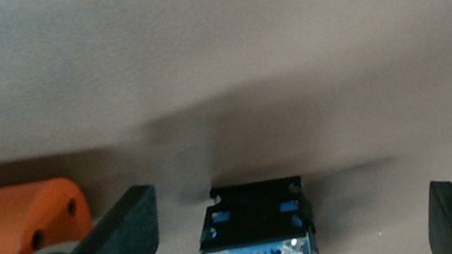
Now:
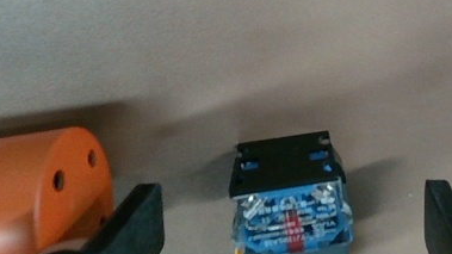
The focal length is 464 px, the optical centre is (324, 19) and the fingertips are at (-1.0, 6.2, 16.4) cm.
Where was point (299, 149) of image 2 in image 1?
[271, 199]
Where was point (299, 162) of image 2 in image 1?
[270, 215]
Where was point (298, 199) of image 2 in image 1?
out of view
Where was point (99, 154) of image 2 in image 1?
[80, 200]
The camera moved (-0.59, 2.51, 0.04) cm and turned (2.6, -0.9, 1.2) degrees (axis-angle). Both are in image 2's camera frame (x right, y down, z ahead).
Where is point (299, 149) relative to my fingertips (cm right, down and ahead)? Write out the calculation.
Same point in image 1: (271, 199)
Lens distortion: small
Without the rotation = (271, 199) rotated by (-2.6, 0.9, -1.2) degrees = (282, 224)
Disparity in y = 224 − 149 = 75 px
Pixels from centre = 224 − 19 = 205 px
Depth = (focal length × move down − pixels from centre × move ahead) / disparity = (464 × 2.51 − 205 × 0.04) / 75 = (1164.64 − 8.2) / 75 = 1156.44 / 75 = 15.4 cm
Right of the camera = (x − centre x) × depth / focal length = (299 − 324) × 15.4 / 464 = -0.8 cm
Down from the camera = (y − centre y) × depth / focal length = (149 − 19) × 15.4 / 464 = 4.3 cm
Offset = (right, down, depth) − fingertips = (-0.8, 4.3, 15.4) − (-1.0, 6.2, 16.4) = (0.2, -1.9, -1.0) cm
Between the fingers? no
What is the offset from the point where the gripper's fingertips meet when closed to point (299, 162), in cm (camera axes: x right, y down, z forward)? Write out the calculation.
Same point in image 1: (270, 215)
Lens distortion: small
Without the rotation = (270, 215) rotated by (-2.6, 0.9, -1.2) degrees = (281, 241)
Disparity in y = 241 − 162 = 79 px
Pixels from centre = 241 − 19 = 222 px
Depth = (focal length × move down − pixels from centre × move ahead) / disparity = (464 × 2.51 − 222 × 0.04) / 79 = (1164.64 − 8.88) / 79 = 1155.76 / 79 = 14.6 cm
Right of the camera = (x − centre x) × depth / focal length = (299 − 324) × 14.6 / 464 = -0.8 cm
Down from the camera = (y − centre y) × depth / focal length = (162 − 19) × 14.6 / 464 = 4.5 cm
Offset = (right, down, depth) − fingertips = (-0.8, 4.5, 14.6) − (-1.0, 6.2, 16.4) = (0.2, -1.7, -1.8) cm
Between the fingers? no
